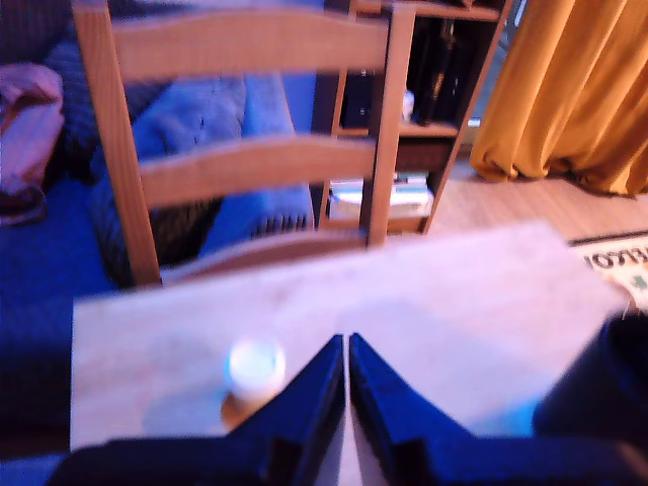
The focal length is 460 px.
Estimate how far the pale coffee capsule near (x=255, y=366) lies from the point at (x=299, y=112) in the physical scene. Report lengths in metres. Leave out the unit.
1.265
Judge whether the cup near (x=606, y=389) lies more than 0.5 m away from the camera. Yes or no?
no
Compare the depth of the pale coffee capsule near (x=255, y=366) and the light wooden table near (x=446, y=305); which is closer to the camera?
pale coffee capsule
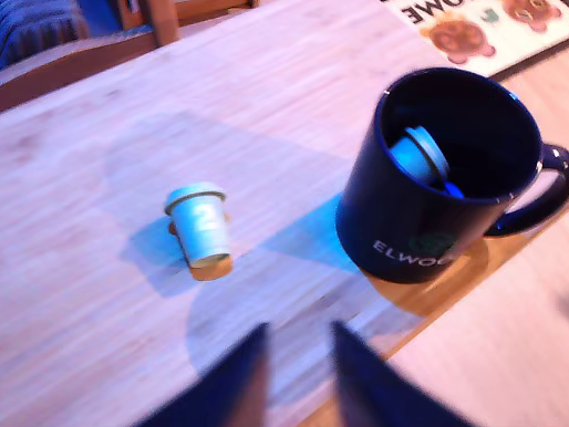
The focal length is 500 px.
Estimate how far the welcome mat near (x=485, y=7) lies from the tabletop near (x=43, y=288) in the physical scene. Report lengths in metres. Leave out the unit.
1.637
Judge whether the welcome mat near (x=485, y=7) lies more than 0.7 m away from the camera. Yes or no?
yes
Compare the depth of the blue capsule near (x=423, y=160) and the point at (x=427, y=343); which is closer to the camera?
blue capsule near (x=423, y=160)
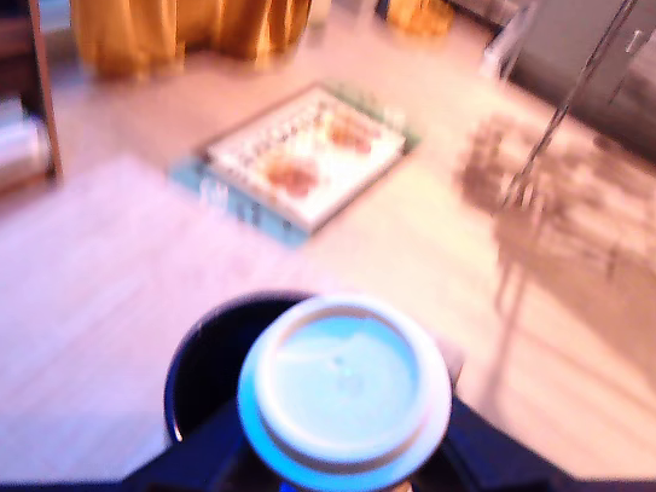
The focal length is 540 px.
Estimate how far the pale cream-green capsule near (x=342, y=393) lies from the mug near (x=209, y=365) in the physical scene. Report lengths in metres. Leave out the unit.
0.121
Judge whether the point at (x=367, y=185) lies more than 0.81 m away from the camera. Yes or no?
yes
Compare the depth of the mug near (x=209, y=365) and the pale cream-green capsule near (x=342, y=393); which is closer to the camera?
pale cream-green capsule
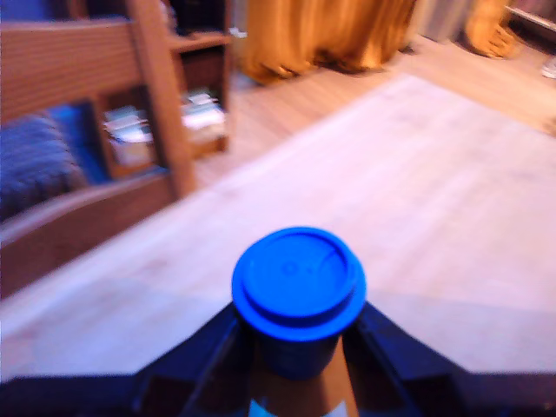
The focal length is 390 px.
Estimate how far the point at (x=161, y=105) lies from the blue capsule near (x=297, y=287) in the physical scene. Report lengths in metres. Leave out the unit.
0.280
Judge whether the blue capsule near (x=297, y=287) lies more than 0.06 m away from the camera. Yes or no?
yes
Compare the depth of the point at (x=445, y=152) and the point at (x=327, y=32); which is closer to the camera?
point at (x=445, y=152)
